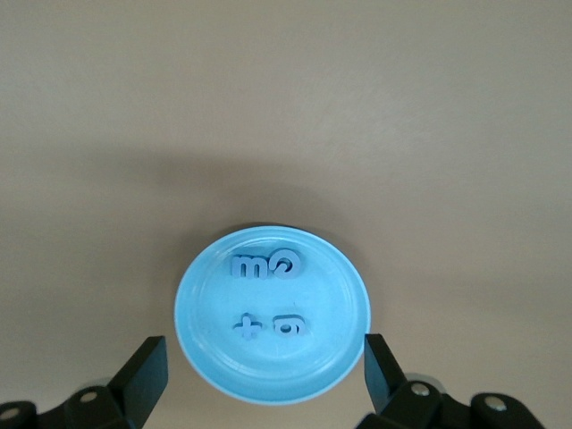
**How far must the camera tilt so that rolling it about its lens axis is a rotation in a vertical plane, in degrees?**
78

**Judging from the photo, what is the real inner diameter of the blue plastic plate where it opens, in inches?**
7.3

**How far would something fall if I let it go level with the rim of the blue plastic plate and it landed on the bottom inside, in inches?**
0.8

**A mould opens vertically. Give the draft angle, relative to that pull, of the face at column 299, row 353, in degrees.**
80

